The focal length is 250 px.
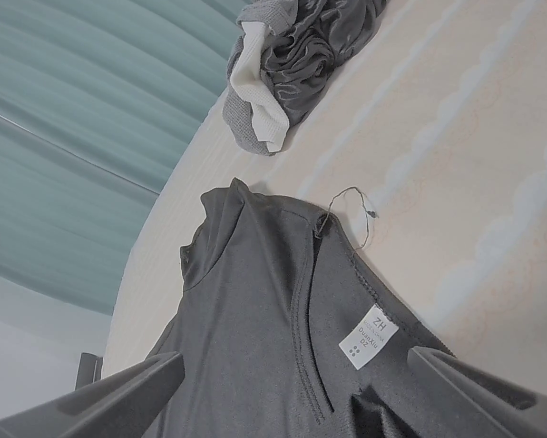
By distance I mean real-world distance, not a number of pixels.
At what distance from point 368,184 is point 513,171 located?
0.307 ft

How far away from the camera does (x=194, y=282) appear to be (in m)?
0.330

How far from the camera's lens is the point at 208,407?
199 millimetres

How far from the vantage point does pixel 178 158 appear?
158.4cm

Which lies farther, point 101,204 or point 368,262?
point 101,204

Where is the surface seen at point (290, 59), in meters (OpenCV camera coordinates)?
(0.017, -0.179, 0.251)

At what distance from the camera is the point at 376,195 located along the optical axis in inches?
6.23

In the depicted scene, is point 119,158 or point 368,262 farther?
point 119,158

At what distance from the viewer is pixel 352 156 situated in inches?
7.62

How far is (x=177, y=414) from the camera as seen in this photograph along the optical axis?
0.777 feet

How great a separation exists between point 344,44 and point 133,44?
1.507 metres

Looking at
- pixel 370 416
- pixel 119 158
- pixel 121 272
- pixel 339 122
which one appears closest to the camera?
pixel 370 416

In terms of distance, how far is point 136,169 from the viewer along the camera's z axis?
61.66 inches

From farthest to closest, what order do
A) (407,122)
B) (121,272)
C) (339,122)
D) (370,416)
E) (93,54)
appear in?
(121,272), (93,54), (339,122), (407,122), (370,416)

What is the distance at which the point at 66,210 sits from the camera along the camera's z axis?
1605 mm

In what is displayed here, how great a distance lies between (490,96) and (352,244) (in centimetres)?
13.4

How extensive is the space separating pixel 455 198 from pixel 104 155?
188.2 cm

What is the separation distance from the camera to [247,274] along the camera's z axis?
0.236 meters

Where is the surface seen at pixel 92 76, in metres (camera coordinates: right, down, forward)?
(-1.105, -0.869, 1.198)

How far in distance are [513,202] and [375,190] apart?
8.7 centimetres

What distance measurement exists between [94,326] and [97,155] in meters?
1.804

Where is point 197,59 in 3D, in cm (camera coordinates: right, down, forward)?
(-45.4, -93.2, 128.2)
